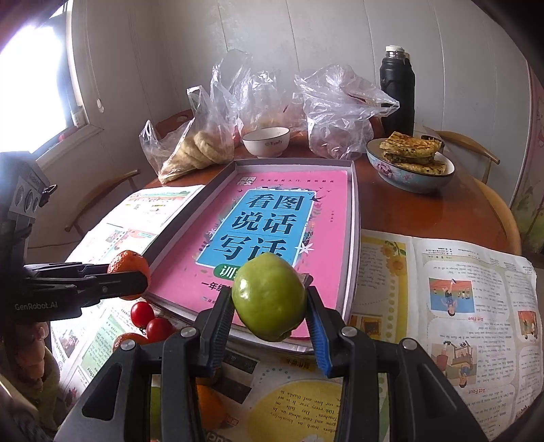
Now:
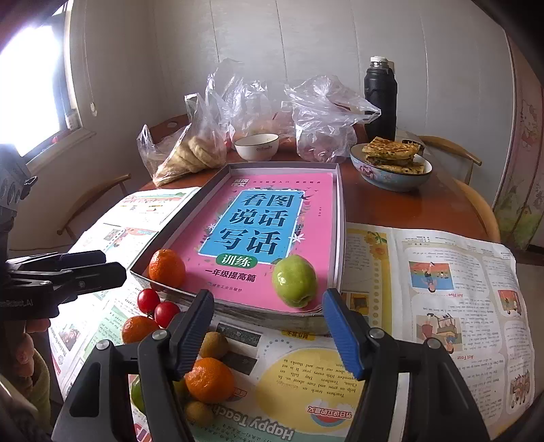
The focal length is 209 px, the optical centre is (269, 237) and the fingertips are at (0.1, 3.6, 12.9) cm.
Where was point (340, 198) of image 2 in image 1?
[354, 200]
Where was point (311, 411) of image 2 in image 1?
out of view
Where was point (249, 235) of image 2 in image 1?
[252, 243]
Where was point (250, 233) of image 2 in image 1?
[252, 241]
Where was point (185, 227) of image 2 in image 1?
[184, 231]
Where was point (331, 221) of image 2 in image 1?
[344, 228]
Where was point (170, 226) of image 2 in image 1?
[169, 230]
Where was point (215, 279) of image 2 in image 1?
[210, 294]
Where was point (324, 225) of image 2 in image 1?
[336, 232]
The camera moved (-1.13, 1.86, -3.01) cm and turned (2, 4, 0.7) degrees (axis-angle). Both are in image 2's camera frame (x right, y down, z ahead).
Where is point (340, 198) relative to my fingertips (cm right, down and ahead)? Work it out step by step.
Same point in image 1: (354, 200)
Lens distortion: small
With the camera's turn undone = (354, 200) rotated by (-2, -4, -0.7) degrees = (337, 207)
Shift in y = 207 - 198 = 9 px, too small to triangulate
Depth by eye ≈ 26.5 cm
Right of the camera ≈ 9.4 cm
Down from the camera ≈ -5.3 cm
From the fingertips = (right, down, depth) - fingertips = (9.4, -5.3, 26.5) - (0.1, 3.6, 12.9) = (9.3, -8.9, 13.6) cm
Is that point where the fingertips would close? no
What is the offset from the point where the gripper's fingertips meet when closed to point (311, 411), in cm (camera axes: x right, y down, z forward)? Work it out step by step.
Same point in image 1: out of view, so can't triangulate
Depth by eye ≈ 11.7 cm
Right of the camera ≈ 3.2 cm
Down from the camera ≈ 13.4 cm
From the fingertips = (right, down, depth) - fingertips = (3.2, 13.4, 11.7) - (0.1, 3.6, 12.9) = (3.1, 9.8, -1.2) cm
Is that point where the fingertips would close? no
